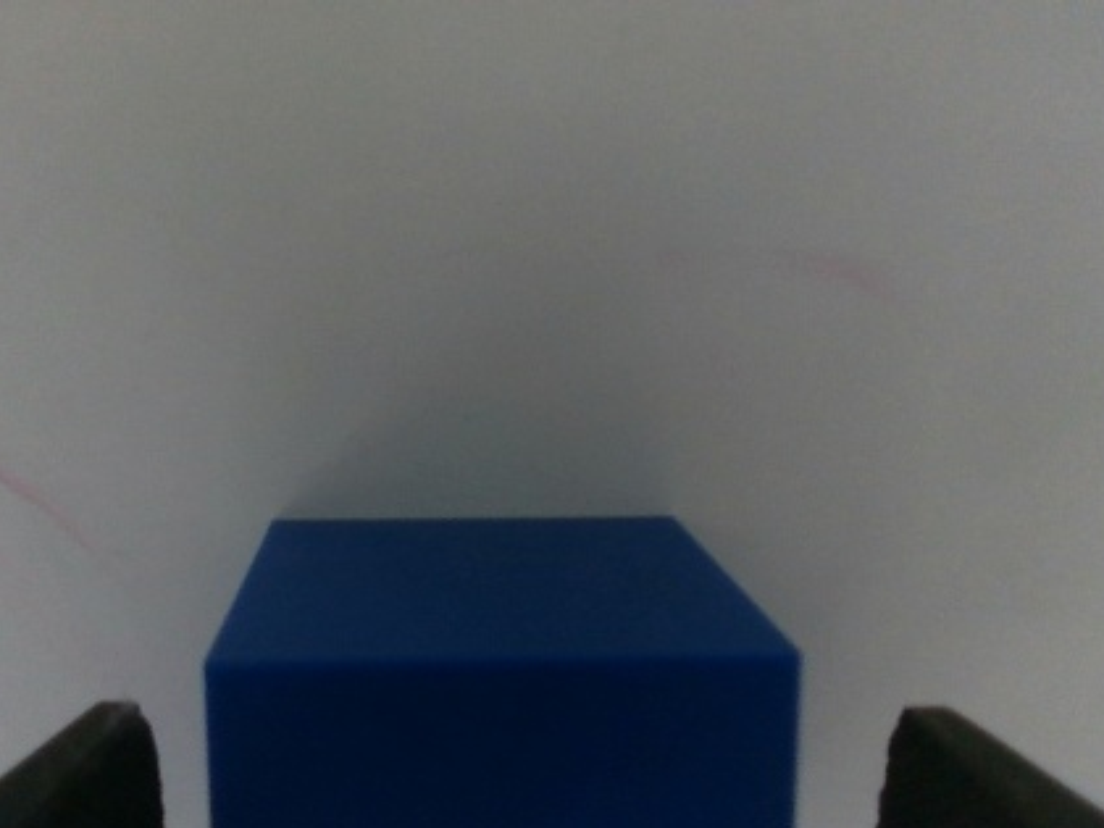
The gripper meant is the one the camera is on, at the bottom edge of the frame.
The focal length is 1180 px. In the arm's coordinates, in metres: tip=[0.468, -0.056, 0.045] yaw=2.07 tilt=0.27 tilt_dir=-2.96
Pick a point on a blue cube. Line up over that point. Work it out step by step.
Blue cube: at (500, 724)
Where the gripper would land: (515, 799)
Gap right in the image ≈ -0.004 m
Gap up in the image ≈ 0.012 m
Image right, in the arm's axes = (cos(yaw), sin(yaw)) = (cos(2.07), sin(2.07)) = (-0.479, 0.878)
Image up, in the arm's axes = (-sin(yaw), cos(yaw)) = (-0.878, -0.479)
Move = gap right × image right + gap up × image up = -0.004 × (-0.479, 0.878) + 0.012 × (-0.878, -0.479) = (-0.009, -0.009) m
Goal = tip + move = (0.468, -0.056) + (-0.009, -0.009) = (0.459, -0.065) m
Length of the move = √((-0.009)² + (-0.009)²) = 0.013 m
Lined up before moving (within 0.02 m)? 0.013 < 0.02, so yes
